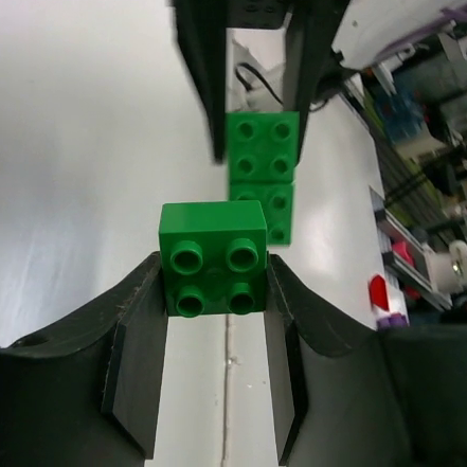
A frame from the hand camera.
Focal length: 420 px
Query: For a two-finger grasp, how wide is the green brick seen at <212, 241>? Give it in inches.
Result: 1.2 inches
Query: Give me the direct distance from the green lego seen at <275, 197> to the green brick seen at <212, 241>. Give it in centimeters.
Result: 8.4 centimeters
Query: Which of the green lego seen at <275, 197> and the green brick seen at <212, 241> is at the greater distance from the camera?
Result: the green lego
